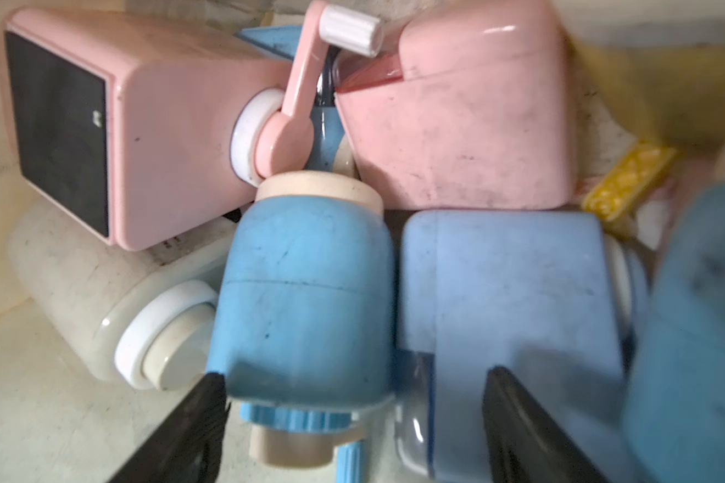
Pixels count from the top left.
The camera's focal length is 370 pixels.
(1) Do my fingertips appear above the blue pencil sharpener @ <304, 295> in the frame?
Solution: No.
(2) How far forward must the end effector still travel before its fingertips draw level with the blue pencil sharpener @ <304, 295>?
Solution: 2.0 centimeters.
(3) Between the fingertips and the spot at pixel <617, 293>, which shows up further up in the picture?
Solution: The spot at pixel <617, 293>.
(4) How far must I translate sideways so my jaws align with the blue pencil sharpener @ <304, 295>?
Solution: Left 1.4 centimeters.
